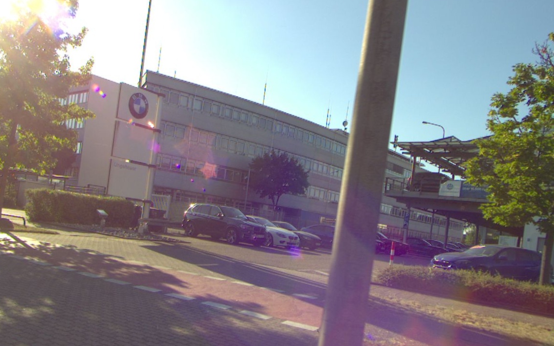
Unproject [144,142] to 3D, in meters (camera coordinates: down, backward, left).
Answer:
(-1.21, -19.41, 5.44)

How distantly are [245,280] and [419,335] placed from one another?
4252 millimetres

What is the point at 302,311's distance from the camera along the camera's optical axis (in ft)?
24.9

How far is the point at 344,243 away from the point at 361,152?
46 centimetres

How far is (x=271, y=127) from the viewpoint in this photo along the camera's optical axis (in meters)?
64.1

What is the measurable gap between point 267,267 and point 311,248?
1275cm

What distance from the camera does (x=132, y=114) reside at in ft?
61.8

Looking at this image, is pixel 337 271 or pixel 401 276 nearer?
pixel 337 271

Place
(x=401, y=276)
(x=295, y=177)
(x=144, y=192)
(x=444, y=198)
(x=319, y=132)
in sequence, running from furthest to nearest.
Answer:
1. (x=319, y=132)
2. (x=295, y=177)
3. (x=444, y=198)
4. (x=144, y=192)
5. (x=401, y=276)

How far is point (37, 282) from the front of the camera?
23.7 ft

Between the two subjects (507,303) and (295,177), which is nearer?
(507,303)

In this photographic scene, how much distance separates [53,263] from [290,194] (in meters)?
58.6

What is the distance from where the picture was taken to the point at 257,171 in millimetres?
57025

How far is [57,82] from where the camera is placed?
14938 millimetres

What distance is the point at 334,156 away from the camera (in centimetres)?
7396

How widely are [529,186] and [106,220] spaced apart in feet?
55.6

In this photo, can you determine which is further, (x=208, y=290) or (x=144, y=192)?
(x=144, y=192)

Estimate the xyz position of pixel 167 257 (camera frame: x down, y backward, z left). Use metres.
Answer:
(2.26, -13.01, 3.06)

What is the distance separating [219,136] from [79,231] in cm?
4223

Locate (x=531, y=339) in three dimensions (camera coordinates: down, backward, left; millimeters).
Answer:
(2566, -7823, -4021)

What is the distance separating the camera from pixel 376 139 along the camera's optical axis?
98.0 inches

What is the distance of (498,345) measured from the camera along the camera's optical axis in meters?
7.20

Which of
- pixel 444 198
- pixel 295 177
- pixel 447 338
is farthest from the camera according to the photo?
pixel 295 177
